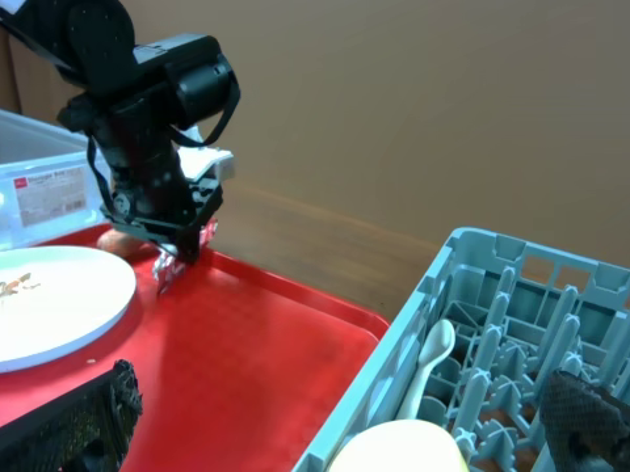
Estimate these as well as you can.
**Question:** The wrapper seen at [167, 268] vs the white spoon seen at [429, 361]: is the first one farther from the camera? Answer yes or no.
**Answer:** yes

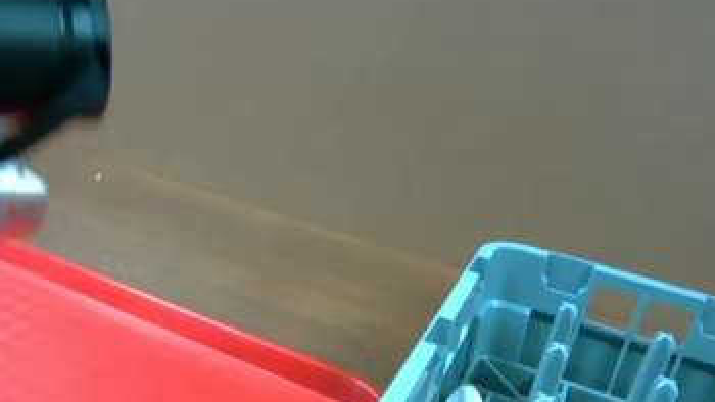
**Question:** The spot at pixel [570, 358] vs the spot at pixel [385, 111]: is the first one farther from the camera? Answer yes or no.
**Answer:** no

